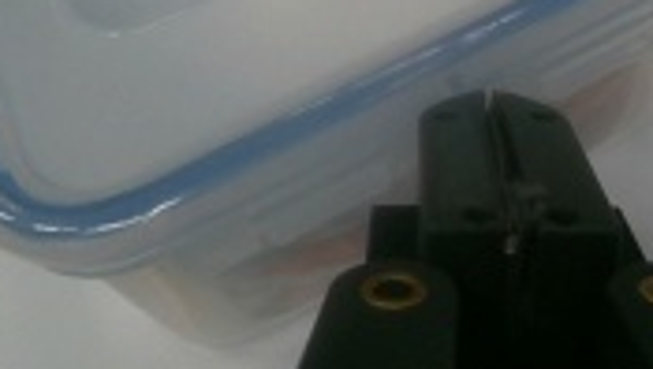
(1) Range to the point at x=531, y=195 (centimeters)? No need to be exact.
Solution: 8 centimeters
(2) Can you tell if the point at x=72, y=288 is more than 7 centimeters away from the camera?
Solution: yes
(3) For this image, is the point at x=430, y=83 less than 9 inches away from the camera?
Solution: yes
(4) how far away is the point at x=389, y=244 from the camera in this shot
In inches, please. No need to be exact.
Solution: 3 inches
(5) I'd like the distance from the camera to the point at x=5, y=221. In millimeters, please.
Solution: 96 millimeters
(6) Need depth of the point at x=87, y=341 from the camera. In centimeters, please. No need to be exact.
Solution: 17 centimeters
